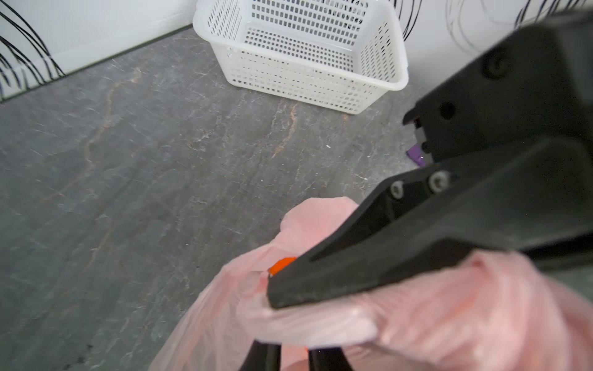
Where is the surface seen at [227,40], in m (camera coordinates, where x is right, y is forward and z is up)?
(-0.097, 0.299, 0.198)

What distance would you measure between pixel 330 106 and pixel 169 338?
424 millimetres

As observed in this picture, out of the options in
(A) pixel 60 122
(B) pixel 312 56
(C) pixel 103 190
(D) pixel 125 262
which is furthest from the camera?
(B) pixel 312 56

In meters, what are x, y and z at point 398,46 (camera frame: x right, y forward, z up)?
(0.190, 0.378, 0.241)

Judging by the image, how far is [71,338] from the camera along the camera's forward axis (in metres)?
0.224

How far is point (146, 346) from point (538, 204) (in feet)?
1.094

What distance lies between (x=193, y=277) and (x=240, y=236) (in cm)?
7.5

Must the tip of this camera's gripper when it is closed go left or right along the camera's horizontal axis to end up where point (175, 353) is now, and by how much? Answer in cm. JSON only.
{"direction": "left", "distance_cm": 13.4}

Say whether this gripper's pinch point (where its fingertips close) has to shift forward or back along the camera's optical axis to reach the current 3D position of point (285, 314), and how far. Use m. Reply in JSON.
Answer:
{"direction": "back", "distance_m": 0.037}

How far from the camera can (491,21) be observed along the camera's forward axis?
0.433m

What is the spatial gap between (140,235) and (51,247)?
0.094 meters

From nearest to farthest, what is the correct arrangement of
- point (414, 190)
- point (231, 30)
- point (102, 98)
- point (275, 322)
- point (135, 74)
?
point (275, 322)
point (414, 190)
point (102, 98)
point (135, 74)
point (231, 30)

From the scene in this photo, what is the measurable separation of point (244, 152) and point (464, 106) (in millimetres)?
318

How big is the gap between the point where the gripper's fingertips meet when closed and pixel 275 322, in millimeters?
40

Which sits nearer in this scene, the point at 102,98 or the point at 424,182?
the point at 424,182

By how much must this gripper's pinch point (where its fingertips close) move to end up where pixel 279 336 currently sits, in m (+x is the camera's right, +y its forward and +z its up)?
(-0.004, -0.037, 0.012)

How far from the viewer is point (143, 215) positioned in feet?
0.935

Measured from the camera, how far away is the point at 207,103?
1.239 ft

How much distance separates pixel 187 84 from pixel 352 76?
297 millimetres

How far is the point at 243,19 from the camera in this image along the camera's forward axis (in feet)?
1.503

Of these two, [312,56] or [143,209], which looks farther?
[312,56]

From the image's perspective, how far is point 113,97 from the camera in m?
0.344

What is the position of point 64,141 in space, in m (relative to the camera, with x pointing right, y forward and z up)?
(-0.336, 0.302, 0.064)

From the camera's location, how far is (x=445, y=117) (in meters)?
0.081

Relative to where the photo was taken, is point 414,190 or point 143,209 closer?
point 414,190

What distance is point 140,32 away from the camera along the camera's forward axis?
0.416m

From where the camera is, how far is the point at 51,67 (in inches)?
13.84
